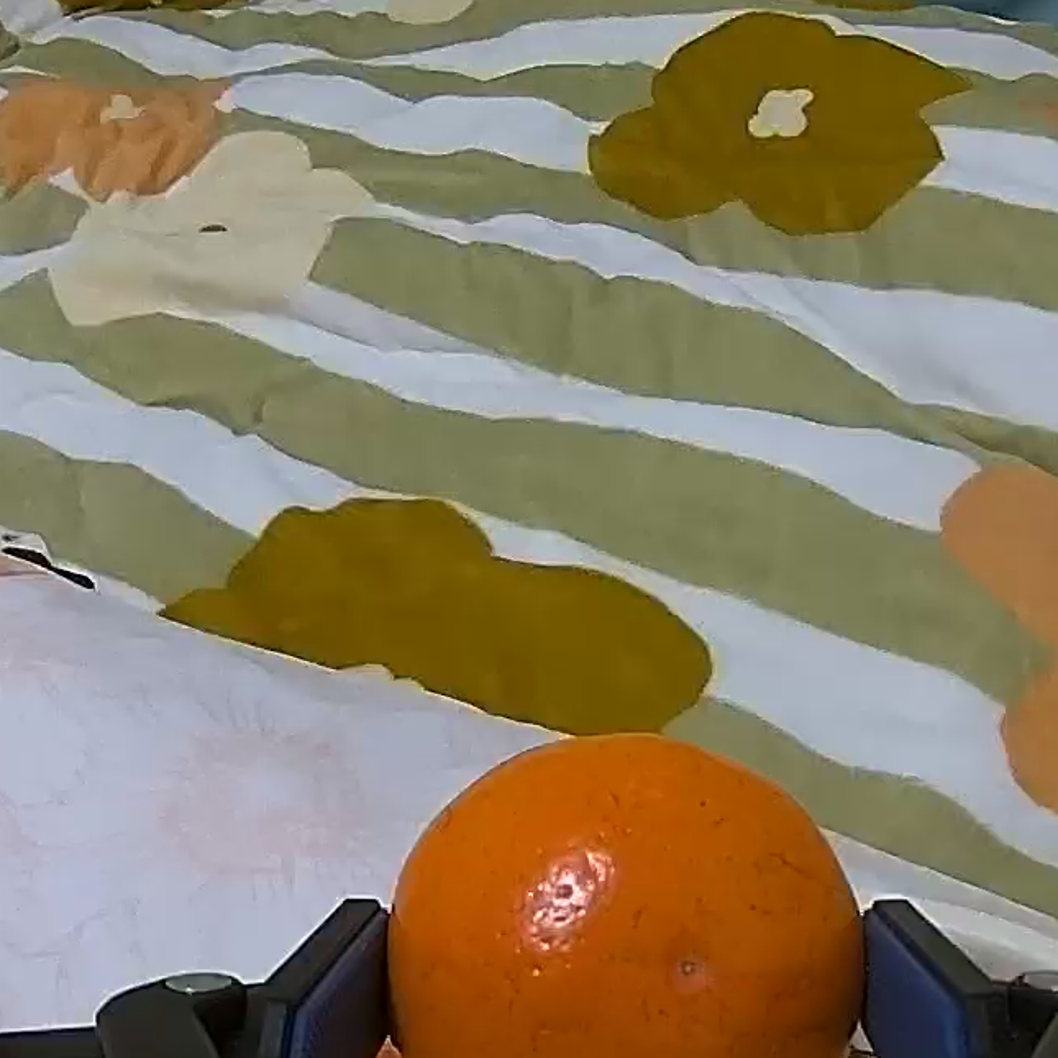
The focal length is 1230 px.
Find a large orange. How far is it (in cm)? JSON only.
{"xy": [620, 930], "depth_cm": 12.3}
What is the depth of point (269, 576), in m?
0.605
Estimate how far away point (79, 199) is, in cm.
87.7
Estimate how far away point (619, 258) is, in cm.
72.8
